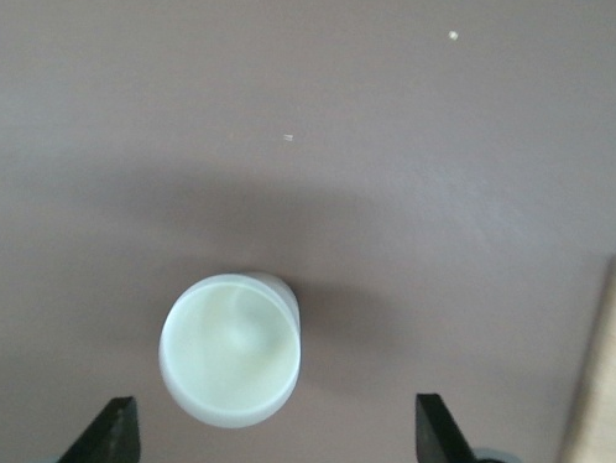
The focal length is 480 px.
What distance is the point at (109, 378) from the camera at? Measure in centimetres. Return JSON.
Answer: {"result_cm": 35.0}
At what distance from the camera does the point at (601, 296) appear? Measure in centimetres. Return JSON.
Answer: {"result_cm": 31.2}
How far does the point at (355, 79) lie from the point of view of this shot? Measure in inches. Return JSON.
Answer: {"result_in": 12.6}
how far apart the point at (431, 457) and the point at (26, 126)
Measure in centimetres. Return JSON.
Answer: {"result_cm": 34.9}
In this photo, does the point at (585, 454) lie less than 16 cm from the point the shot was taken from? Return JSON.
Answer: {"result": false}
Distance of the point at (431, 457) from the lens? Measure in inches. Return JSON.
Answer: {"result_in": 5.1}
